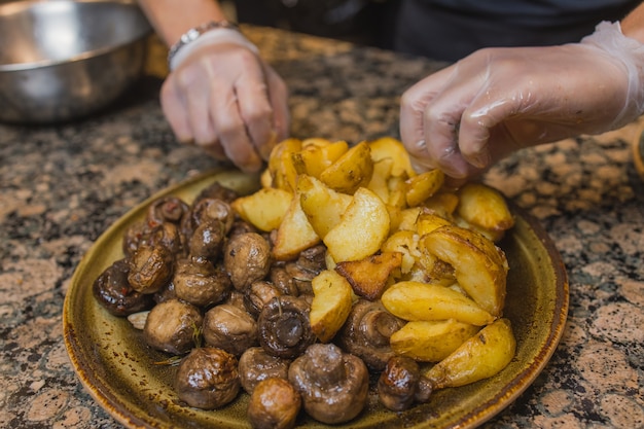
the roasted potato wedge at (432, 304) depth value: 23 in
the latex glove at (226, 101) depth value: 29 in
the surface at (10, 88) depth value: 34 in
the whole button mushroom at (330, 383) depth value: 22 in
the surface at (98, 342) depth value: 24 in
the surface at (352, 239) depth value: 24 in
